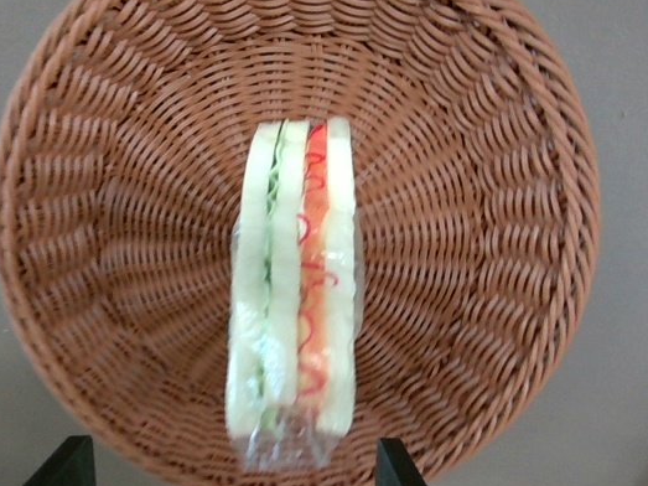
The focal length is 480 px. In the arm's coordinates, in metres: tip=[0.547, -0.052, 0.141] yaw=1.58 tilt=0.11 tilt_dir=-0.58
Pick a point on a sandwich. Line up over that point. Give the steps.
Sandwich: pixel (289, 295)
Going straight down, the gripper lands at: (246, 411)
Offset right in the picture ≈ 0.015 m
Offset up in the picture ≈ 0.042 m
Picture right, in the arm's axes = (cos(yaw), sin(yaw)) = (cos(1.58), sin(1.58)) = (-0.009, 1.000)
Picture up, in the arm's axes = (-sin(yaw), cos(yaw)) = (-1.000, -0.009)
Move = offset right × picture right + offset up × picture up = 0.015 × (-0.009, 1.000) + 0.042 × (-1.000, -0.009) = (-0.042, 0.015) m
New position = tip + move = (0.547, -0.052) + (-0.042, 0.015) = (0.505, -0.037) m
Length of the move = √((-0.042)² + 0.015²) = 0.045 m
Lined up to begin with (within 0.02 m)? 0.045 ≥ 0.02, so no
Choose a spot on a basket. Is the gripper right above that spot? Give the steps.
Basket: pixel (73, 247)
Going straight down, the gripper lands at: (246, 411)
Offset right in the picture ≈ -0.108 m
Offset up in the picture ≈ 0.047 m
Picture right, in the arm's axes = (cos(yaw), sin(yaw)) = (cos(1.58), sin(1.58)) = (-0.009, 1.000)
Picture up, in the arm's axes = (-sin(yaw), cos(yaw)) = (-1.000, -0.009)
Move = offset right × picture right + offset up × picture up = -0.108 × (-0.009, 1.000) + 0.047 × (-1.000, -0.009) = (-0.046, -0.108) m
New position = tip + move = (0.547, -0.052) + (-0.046, -0.108) = (0.501, -0.160) m
Length of the move = √((-0.046)² + (-0.108)²) = 0.117 m
Lined up (within 0.02 m)? 0.117 ≥ 0.02, so no
